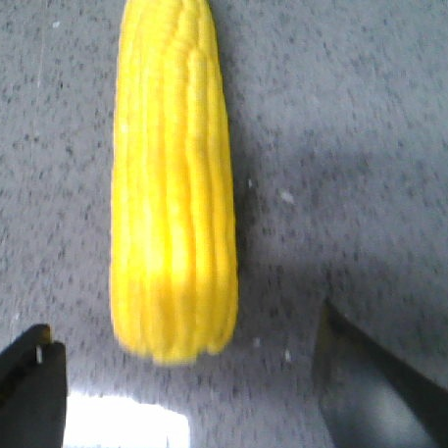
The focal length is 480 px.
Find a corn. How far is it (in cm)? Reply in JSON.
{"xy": [173, 279], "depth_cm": 18.0}
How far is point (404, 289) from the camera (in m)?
0.218
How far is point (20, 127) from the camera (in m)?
0.243
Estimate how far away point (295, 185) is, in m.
0.229
